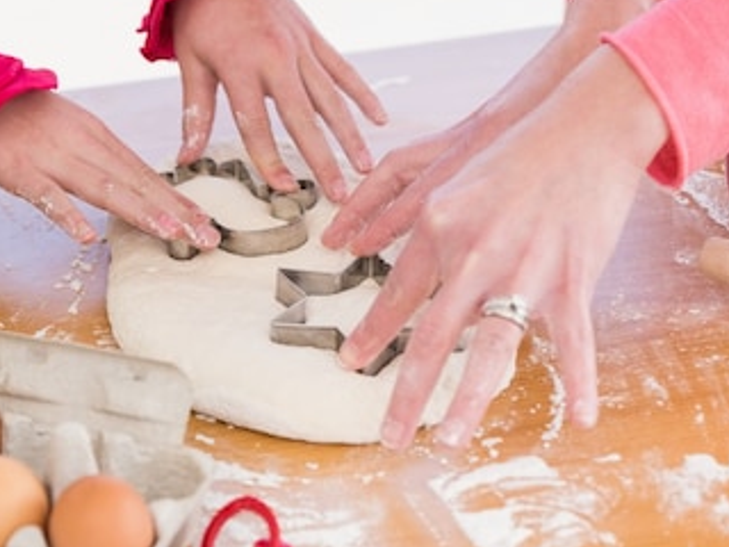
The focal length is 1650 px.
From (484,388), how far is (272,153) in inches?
18.3

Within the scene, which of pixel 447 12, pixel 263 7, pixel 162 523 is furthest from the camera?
pixel 447 12

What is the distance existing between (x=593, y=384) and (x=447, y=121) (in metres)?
0.60

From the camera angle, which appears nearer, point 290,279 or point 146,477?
point 146,477

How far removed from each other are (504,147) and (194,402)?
11.8 inches

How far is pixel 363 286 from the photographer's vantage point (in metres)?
1.31

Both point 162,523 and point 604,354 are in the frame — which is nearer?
point 162,523

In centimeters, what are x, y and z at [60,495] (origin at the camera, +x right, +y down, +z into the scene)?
(-18, 13, 100)

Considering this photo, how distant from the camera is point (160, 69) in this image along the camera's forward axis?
298cm

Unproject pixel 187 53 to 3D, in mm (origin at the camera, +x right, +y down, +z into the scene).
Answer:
(-160, -199, 1504)

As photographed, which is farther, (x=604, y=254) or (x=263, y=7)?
(x=263, y=7)

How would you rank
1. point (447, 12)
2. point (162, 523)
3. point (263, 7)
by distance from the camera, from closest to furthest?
point (162, 523) → point (263, 7) → point (447, 12)

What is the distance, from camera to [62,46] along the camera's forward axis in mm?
3682

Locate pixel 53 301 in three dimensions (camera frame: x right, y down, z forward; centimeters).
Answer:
(-26, 2, 136)

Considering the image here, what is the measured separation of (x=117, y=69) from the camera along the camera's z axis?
3.55 meters

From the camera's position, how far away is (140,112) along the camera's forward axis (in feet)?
5.41

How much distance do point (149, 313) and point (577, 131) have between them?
0.38 m

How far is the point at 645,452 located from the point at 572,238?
0.18 metres

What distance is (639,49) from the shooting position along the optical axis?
3.58 ft

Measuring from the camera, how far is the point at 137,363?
3.66 feet

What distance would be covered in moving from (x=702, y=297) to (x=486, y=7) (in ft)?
8.46

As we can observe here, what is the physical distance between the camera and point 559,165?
42.1 inches

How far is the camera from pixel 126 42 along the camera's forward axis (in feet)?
12.1
